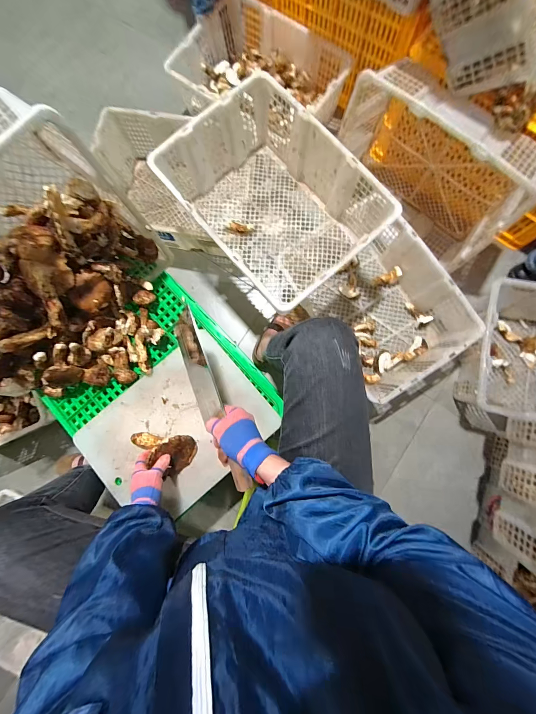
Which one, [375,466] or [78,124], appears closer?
[375,466]

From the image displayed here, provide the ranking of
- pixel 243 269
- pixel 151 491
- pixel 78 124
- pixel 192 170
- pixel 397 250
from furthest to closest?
1. pixel 78 124
2. pixel 397 250
3. pixel 192 170
4. pixel 243 269
5. pixel 151 491

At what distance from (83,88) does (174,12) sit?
0.433 m

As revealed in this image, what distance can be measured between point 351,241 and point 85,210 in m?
0.612

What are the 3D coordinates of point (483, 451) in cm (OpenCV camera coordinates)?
(62.9, 27.6, 85.1)

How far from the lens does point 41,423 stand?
75.6 centimetres

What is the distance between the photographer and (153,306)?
0.691 metres

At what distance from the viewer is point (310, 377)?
43.0 centimetres

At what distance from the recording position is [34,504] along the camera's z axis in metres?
0.490

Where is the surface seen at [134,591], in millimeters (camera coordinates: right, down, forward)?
(-170, 299, 372)

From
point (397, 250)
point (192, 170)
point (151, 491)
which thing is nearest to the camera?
point (151, 491)

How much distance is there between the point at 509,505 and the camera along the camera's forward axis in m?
0.650

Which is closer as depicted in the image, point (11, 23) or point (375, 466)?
point (375, 466)

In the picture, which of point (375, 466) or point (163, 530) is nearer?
point (163, 530)

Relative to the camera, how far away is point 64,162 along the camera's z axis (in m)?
0.545

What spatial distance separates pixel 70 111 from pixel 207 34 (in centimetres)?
52.0

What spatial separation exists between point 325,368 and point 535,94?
0.809 m

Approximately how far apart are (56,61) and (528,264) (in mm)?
1743

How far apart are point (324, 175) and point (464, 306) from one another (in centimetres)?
49.3

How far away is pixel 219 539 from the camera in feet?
1.350

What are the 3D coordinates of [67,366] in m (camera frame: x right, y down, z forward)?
(-0.415, 0.020, 0.602)

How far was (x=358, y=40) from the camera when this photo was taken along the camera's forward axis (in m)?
0.849

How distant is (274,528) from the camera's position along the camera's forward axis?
1.404ft
